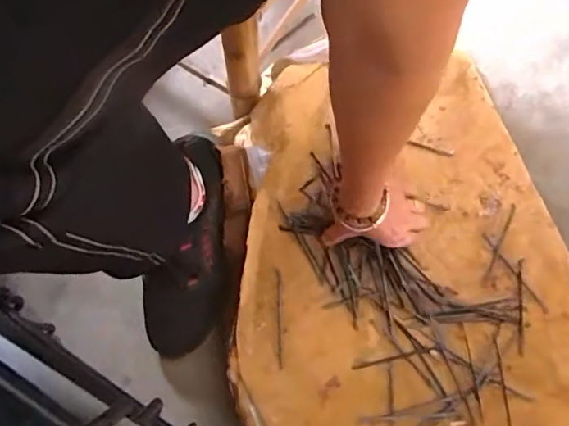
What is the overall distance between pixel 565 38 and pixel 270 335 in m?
0.594

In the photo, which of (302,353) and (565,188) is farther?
(565,188)

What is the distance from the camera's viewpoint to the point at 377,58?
303 millimetres

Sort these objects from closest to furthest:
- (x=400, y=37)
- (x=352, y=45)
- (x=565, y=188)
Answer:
(x=400, y=37) → (x=352, y=45) → (x=565, y=188)

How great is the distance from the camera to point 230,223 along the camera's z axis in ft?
1.908

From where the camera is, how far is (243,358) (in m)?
0.587

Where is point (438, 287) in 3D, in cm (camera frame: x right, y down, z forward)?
(18.4, 8.7, 63.1)

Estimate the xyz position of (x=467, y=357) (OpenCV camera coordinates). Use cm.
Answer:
(21.0, 16.3, 61.5)

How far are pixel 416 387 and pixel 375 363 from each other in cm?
5.2

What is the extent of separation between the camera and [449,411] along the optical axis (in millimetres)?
604

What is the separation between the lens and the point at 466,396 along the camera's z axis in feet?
1.975

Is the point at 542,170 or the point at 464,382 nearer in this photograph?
the point at 464,382

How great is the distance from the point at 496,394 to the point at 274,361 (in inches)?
9.69

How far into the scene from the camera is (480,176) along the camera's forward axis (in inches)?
26.01

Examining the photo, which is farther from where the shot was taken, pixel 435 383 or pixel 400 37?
pixel 435 383

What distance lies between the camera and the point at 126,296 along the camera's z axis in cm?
64.3

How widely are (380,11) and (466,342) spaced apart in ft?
1.515

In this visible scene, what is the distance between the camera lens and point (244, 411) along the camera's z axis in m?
0.568

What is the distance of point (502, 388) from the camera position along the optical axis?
1.947 ft

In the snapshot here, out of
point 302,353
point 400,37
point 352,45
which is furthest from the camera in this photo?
point 302,353

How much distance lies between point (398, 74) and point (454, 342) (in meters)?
0.418

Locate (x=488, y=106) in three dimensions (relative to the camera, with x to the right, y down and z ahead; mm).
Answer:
(270, -143, 667)

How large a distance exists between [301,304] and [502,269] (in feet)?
0.820
